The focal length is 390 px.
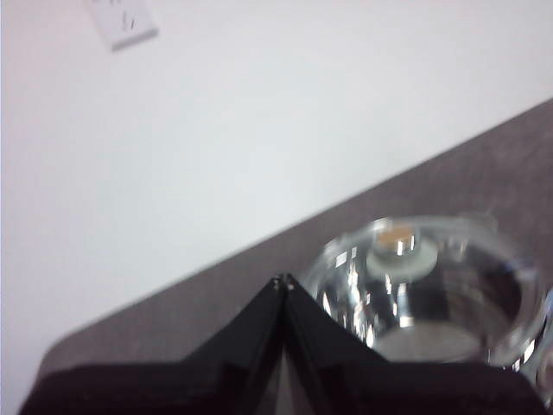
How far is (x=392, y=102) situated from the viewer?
2.907ft

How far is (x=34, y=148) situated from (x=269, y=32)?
1.492ft

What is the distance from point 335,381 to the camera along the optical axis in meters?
0.06

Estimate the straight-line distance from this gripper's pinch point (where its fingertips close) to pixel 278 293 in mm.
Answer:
20

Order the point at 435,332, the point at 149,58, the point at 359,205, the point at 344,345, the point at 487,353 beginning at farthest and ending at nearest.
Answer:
the point at 359,205 → the point at 149,58 → the point at 435,332 → the point at 487,353 → the point at 344,345

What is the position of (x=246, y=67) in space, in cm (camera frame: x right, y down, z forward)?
(-6.8, -26.4, 73.6)

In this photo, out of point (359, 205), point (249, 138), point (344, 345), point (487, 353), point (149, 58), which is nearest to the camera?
point (344, 345)

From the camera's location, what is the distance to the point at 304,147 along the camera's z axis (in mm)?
845

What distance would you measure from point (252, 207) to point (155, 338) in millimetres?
321

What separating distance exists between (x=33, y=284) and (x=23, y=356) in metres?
0.16

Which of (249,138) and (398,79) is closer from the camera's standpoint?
(249,138)

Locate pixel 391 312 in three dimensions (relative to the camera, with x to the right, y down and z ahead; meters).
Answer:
(0.138, 0.133, 0.500)

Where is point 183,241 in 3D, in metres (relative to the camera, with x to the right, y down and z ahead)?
(-0.205, 0.070, 0.812)

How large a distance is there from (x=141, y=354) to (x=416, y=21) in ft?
2.76

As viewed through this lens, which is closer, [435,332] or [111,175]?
[435,332]

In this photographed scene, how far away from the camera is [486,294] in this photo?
44.7 centimetres

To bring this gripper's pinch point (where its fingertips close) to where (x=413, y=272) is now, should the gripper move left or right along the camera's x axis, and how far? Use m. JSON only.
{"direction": "right", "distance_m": 0.125}

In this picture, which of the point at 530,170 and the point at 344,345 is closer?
the point at 344,345

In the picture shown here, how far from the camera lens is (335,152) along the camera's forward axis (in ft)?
2.89

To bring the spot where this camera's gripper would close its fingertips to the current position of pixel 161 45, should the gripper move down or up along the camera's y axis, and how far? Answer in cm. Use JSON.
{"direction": "up", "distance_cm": 30.4}

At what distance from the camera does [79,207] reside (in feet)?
2.34

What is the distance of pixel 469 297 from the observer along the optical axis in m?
0.46

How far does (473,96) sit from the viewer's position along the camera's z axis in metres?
0.97

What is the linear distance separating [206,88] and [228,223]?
280 mm

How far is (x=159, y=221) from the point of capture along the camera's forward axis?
778 millimetres

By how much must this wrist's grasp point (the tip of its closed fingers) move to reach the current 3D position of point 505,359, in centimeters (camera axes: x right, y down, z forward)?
(17.9, 9.5, 18.5)

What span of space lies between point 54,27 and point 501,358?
2.379 ft
